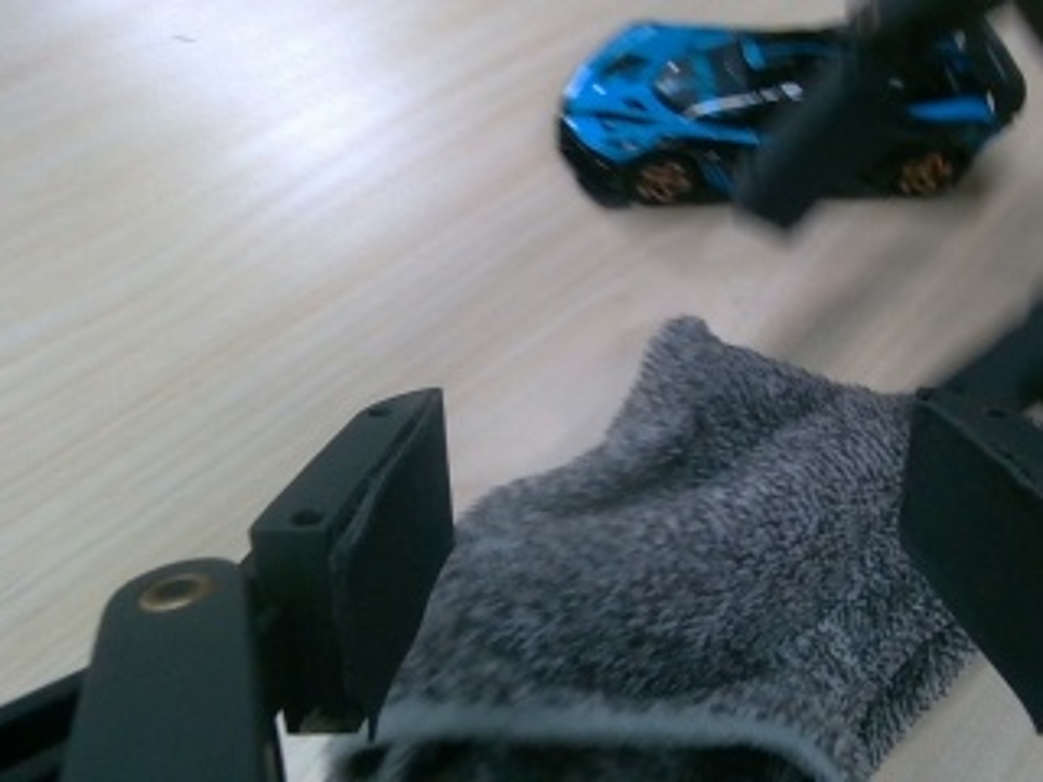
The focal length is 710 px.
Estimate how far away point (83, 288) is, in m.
0.214
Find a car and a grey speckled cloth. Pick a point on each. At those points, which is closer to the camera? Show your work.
Car: at (676, 99), depth ~ 23.2 cm
Grey speckled cloth: at (689, 627), depth ~ 14.3 cm
Compare the depths: 14.3 < 23.2
Closer to the camera: grey speckled cloth
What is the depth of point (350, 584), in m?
0.068
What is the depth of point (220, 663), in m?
0.054
